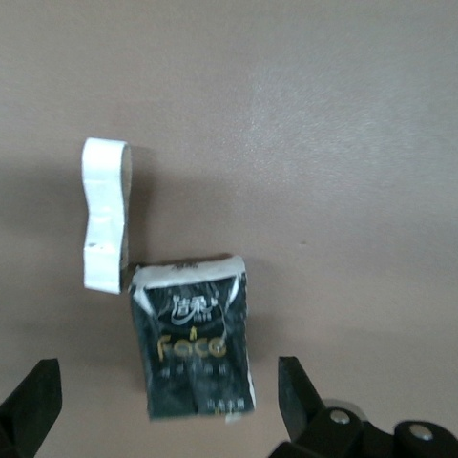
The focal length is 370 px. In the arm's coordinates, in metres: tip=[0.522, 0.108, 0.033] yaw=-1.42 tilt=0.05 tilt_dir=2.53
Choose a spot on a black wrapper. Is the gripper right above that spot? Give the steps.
Black wrapper: at (194, 335)
Going straight down, the gripper lands at: (170, 363)
Error right in the image ≈ 0.011 m
Error up in the image ≈ 0.012 m
Image right, in the arm's axes = (cos(yaw), sin(yaw)) = (cos(-1.42), sin(-1.42)) = (0.150, -0.989)
Image up, in the arm's axes = (-sin(yaw), cos(yaw)) = (0.989, 0.150)
Move = error right × image right + error up × image up = 0.011 × (0.150, -0.989) + 0.012 × (0.989, 0.150) = (0.014, -0.009) m
Target = tip + move = (0.522, 0.108) + (0.014, -0.009) = (0.536, 0.099) m
Length of the move = √(0.014² + (-0.009)²) = 0.017 m
Lined up (within 0.02 m)? 0.017 < 0.02, so yes
